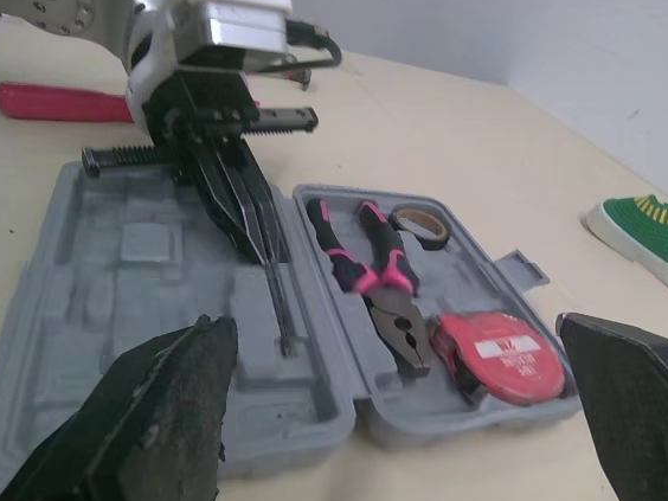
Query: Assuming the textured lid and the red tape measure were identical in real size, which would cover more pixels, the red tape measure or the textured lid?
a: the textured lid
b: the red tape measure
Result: a
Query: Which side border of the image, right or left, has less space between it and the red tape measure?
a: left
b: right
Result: b
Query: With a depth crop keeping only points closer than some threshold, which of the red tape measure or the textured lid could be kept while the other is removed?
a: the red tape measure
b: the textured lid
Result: b
